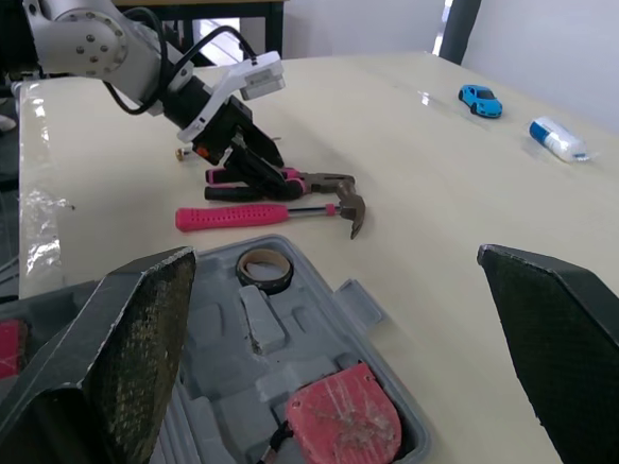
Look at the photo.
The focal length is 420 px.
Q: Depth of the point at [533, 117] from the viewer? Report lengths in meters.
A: 0.701 m
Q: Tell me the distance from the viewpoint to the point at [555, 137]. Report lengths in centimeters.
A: 57.4 cm
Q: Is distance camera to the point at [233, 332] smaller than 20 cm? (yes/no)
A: no
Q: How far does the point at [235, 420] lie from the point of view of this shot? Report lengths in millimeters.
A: 230 mm
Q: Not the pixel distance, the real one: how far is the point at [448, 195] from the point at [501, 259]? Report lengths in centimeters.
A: 39.0 cm
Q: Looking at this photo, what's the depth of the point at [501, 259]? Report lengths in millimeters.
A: 94 mm
